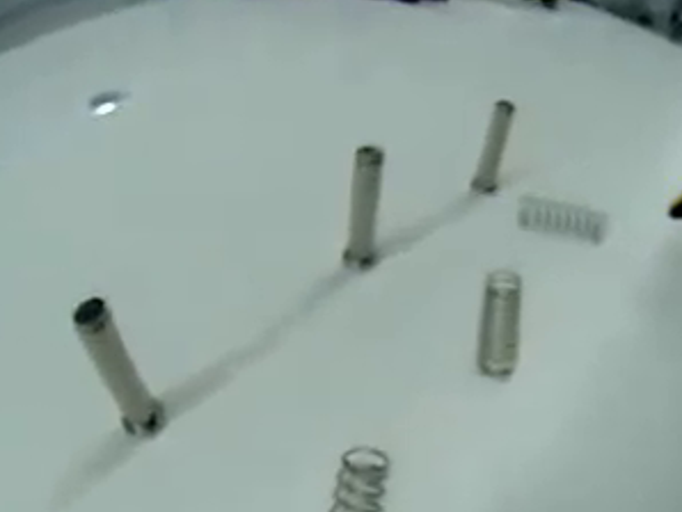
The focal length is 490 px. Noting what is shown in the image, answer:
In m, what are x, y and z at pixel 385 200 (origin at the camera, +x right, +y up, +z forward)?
(0.025, 0.032, 0.273)

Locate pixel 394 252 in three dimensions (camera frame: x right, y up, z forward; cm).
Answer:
(2.6, 0.2, 23.8)

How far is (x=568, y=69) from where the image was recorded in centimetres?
56.1

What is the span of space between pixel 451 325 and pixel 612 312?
0.286 feet

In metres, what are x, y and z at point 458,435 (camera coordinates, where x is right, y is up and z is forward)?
(0.042, -0.064, 0.160)

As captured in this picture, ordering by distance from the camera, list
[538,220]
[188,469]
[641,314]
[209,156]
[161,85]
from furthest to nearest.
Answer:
[161,85]
[209,156]
[538,220]
[641,314]
[188,469]

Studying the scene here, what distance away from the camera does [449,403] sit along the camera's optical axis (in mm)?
171

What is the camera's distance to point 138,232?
248 mm

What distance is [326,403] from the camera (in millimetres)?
171

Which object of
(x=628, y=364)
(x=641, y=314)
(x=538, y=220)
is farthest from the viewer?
(x=538, y=220)

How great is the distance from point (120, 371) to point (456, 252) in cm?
16.8

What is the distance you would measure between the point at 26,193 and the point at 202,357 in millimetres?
215

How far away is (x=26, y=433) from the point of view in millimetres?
155

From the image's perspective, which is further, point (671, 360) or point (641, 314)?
point (641, 314)

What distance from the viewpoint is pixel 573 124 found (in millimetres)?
402

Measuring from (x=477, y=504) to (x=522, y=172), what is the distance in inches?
9.34

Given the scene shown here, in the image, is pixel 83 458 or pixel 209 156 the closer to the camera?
pixel 83 458

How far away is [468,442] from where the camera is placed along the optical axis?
0.158 m

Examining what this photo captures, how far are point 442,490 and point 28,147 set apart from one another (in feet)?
1.317

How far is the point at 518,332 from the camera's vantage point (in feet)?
0.646

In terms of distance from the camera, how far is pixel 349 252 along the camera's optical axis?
227mm

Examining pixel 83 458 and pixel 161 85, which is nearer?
pixel 83 458

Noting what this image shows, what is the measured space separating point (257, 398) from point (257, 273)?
0.069 m
